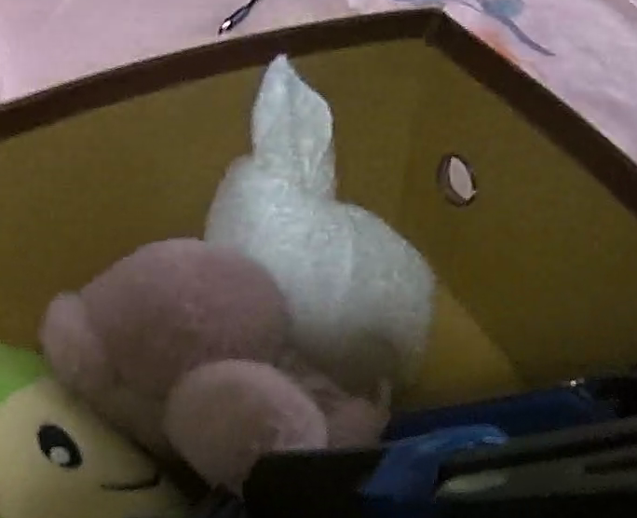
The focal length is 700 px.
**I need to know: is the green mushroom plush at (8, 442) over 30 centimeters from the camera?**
Nope

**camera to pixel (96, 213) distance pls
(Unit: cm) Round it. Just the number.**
21

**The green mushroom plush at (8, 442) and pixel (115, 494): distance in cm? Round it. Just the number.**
3

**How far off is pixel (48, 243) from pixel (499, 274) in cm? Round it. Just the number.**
16

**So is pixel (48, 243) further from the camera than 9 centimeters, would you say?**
Yep

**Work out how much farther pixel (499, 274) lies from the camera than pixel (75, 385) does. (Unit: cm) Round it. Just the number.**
9

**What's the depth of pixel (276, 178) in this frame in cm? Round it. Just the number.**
21

